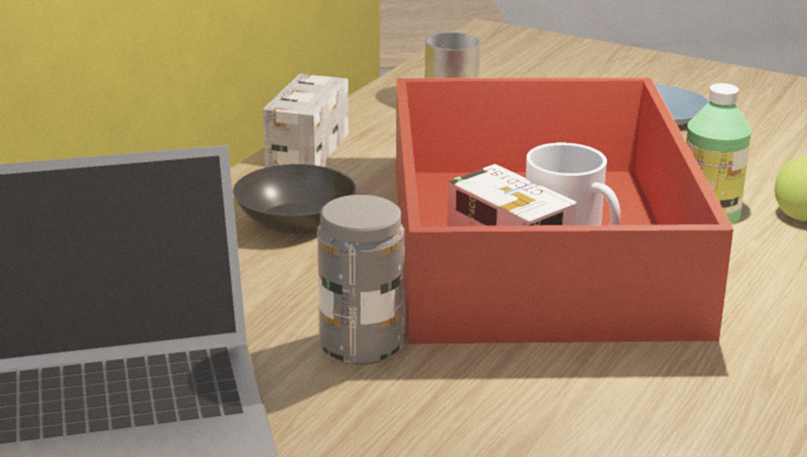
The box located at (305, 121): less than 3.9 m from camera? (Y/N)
Y.
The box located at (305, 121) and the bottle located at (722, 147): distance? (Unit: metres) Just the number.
0.48
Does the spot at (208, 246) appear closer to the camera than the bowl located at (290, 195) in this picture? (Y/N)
Y.
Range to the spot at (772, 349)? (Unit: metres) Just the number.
1.34
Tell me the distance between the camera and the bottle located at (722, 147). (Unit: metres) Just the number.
1.53
